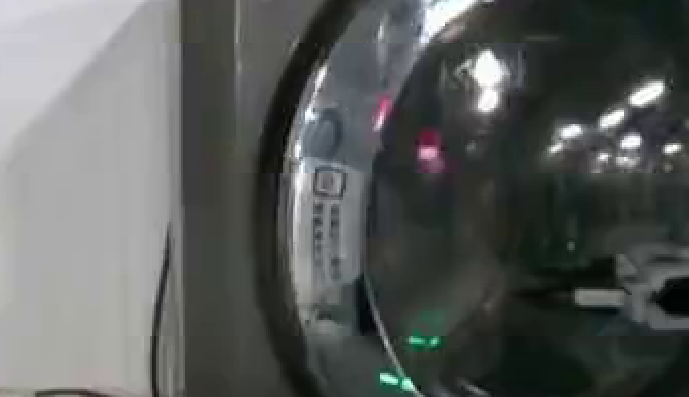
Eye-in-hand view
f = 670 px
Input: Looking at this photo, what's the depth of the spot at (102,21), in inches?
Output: About 52.2in from the camera.
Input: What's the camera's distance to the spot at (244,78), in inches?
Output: Approximately 21.5in.
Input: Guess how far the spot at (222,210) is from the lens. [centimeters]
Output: That's 55.0cm.
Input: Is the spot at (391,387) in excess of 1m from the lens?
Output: no
